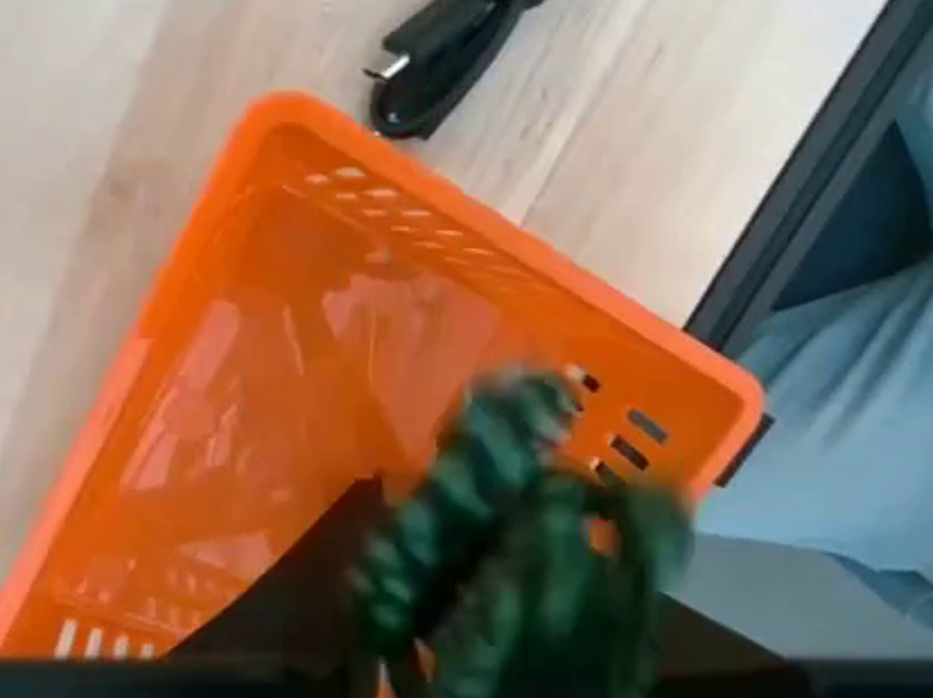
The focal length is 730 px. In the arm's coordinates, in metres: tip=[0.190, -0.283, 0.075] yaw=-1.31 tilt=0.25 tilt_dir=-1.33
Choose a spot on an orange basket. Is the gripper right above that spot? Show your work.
Orange basket: pixel (351, 290)
Where the gripper would land: (321, 358)
Offset right in the picture ≈ 0.008 m
Offset up in the picture ≈ 0.017 m
Picture right, in the arm's axes = (cos(yaw), sin(yaw)) = (cos(-1.31), sin(-1.31)) = (0.258, -0.966)
Picture up, in the arm's axes = (-sin(yaw), cos(yaw)) = (0.966, 0.258)
Move = offset right × picture right + offset up × picture up = 0.008 × (0.258, -0.966) + 0.017 × (0.966, 0.258) = (0.018, -0.003) m
Goal = tip + move = (0.190, -0.283) + (0.018, -0.003) = (0.208, -0.286) m
Distance to move = √(0.018² + (-0.003)²) = 0.018 m
Lined up (within 0.02 m)? 0.018 < 0.02, so yes
